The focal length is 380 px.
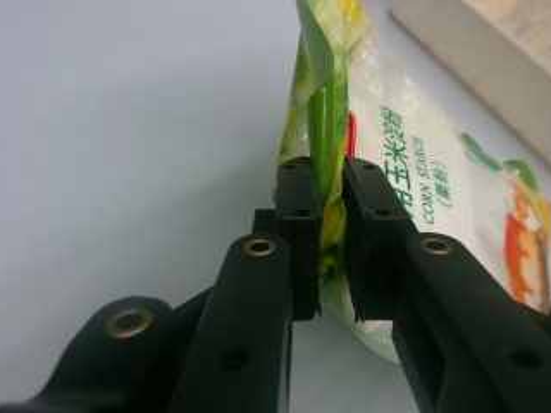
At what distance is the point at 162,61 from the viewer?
0.746ft

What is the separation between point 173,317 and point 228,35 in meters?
0.23

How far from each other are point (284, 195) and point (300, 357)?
95 millimetres

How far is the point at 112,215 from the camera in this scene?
0.17 meters

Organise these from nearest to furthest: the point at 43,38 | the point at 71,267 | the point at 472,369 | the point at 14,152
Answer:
1. the point at 472,369
2. the point at 71,267
3. the point at 14,152
4. the point at 43,38

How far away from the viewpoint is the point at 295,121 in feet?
0.43

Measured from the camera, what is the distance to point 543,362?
4.7 cm

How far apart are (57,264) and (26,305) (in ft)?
0.06

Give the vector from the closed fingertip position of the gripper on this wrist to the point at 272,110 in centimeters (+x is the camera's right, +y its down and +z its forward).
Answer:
(-1.4, -5.3, 12.1)

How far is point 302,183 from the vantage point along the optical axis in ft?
0.32

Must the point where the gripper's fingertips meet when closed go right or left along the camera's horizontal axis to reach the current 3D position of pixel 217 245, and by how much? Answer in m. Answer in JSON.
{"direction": "left", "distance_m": 0.039}

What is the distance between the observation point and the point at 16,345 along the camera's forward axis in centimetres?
14.1

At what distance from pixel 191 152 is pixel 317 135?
0.365 ft

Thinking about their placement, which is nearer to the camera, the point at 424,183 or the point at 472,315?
the point at 472,315

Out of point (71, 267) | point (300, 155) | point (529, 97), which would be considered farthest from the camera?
point (529, 97)

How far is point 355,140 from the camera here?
0.441 ft

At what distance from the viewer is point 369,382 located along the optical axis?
15.9 cm

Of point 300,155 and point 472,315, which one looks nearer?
point 472,315

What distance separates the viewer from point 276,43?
26.0cm

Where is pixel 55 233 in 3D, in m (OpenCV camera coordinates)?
(-0.092, 0.011, 0.164)

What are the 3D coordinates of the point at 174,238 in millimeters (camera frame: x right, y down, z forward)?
(-45, 14, 174)

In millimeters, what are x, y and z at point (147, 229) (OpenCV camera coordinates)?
(-57, 10, 173)

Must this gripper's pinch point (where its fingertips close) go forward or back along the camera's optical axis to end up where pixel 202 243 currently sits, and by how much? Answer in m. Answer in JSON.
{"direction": "forward", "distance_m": 0.068}

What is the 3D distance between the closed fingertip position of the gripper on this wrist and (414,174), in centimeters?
4.7

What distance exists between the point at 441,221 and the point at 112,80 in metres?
0.19

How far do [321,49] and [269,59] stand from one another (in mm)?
161
